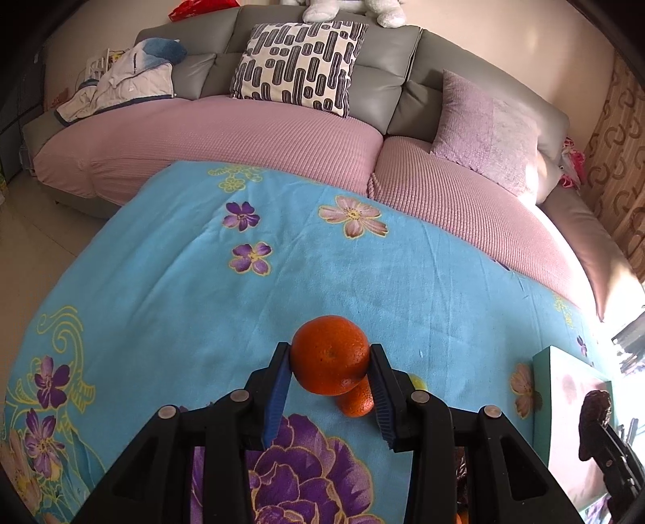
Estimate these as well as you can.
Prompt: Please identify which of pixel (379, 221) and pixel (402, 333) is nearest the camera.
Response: Pixel (402, 333).

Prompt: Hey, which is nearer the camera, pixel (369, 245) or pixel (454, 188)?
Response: Pixel (369, 245).

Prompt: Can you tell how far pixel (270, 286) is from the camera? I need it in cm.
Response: Around 21.6 centimetres.

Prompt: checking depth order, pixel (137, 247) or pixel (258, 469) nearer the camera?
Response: Pixel (258, 469).

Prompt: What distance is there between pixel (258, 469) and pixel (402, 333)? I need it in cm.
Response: Around 16.7 centimetres.

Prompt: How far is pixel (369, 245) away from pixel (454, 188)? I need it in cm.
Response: Around 33.4 centimetres.

